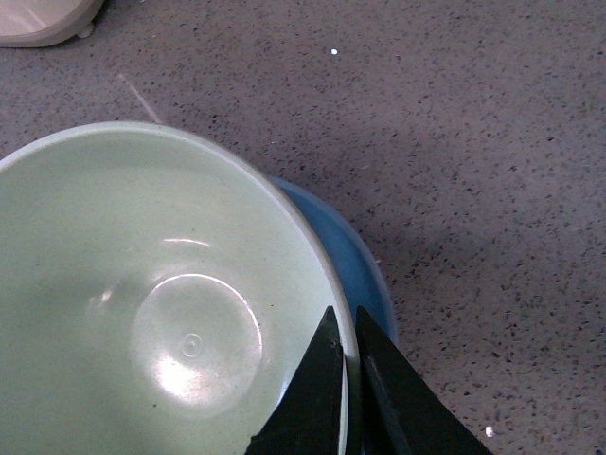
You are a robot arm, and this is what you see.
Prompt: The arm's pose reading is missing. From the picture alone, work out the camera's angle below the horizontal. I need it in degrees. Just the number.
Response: 73

